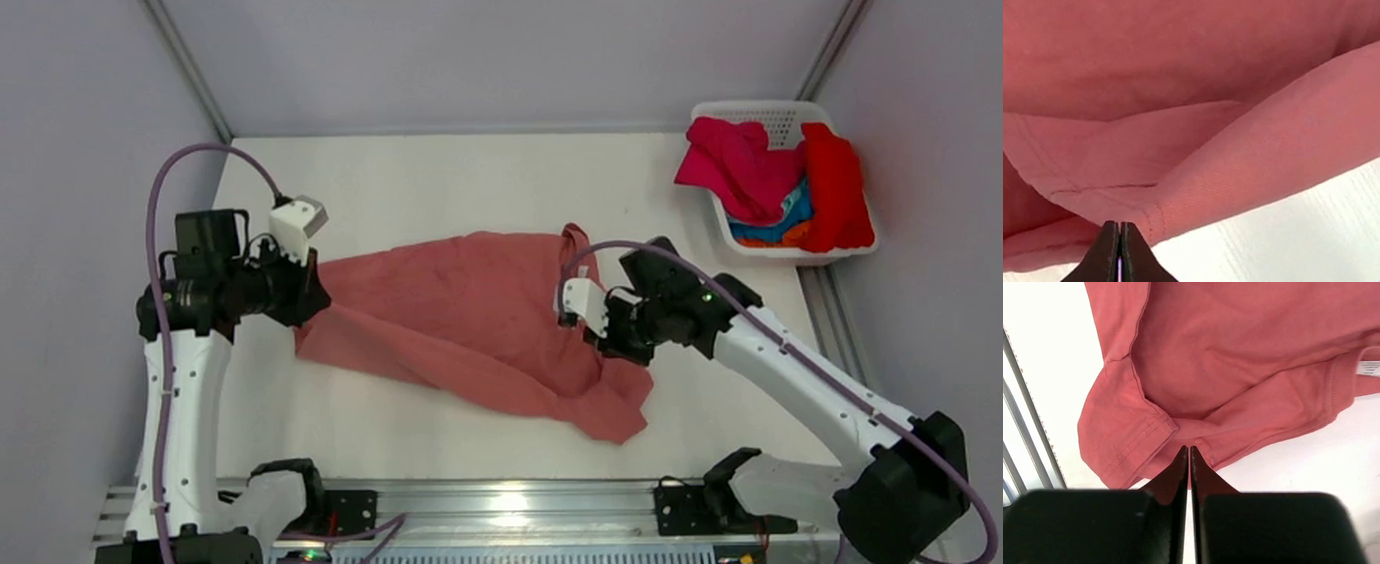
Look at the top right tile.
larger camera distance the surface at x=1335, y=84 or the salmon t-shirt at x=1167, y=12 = salmon t-shirt at x=1167, y=12
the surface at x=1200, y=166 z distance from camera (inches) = 10
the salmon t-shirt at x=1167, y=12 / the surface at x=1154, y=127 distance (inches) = 3
